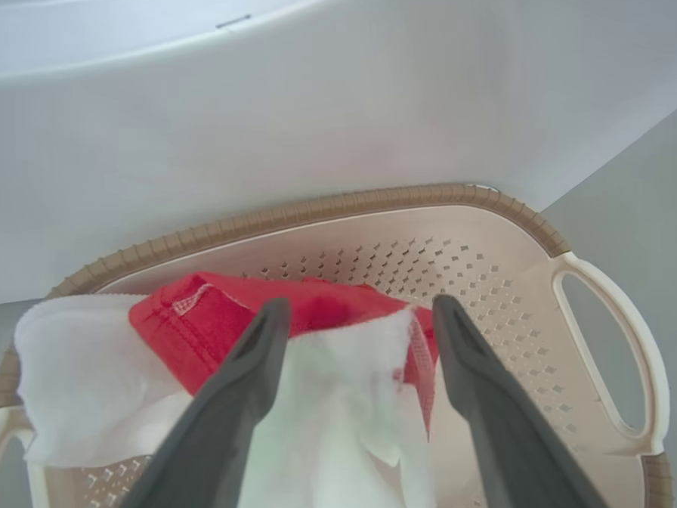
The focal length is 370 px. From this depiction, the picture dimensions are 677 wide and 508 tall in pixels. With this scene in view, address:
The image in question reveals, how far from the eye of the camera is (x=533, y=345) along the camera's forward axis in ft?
0.702

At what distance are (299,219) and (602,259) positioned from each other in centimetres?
36.9

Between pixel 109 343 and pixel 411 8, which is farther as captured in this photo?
pixel 109 343

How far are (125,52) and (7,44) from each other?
0.036 meters

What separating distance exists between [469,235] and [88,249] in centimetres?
24.1

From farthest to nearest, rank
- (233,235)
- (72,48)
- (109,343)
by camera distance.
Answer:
(233,235) > (109,343) > (72,48)

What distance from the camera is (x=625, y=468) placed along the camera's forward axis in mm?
167

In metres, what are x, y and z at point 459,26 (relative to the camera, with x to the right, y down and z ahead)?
(0.046, -0.085, 0.138)

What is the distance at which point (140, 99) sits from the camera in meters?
0.141

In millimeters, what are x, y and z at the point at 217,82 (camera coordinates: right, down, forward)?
(-44, -63, 141)

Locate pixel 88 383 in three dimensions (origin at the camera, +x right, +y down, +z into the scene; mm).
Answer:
(-108, 57, 162)

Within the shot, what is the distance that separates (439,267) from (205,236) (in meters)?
0.159

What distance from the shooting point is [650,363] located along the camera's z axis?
15.0 centimetres

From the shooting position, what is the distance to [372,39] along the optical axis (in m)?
0.137

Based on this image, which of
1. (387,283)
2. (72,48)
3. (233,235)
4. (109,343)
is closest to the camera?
(72,48)

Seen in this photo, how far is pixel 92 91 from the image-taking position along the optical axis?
0.133 meters

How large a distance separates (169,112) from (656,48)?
22.8cm

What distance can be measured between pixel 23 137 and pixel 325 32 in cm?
12.1

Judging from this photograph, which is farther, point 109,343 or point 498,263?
point 498,263

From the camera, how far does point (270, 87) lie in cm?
14.8

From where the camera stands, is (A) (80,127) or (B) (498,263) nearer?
(A) (80,127)

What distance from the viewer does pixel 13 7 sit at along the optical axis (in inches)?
4.55

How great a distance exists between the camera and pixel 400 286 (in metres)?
0.291
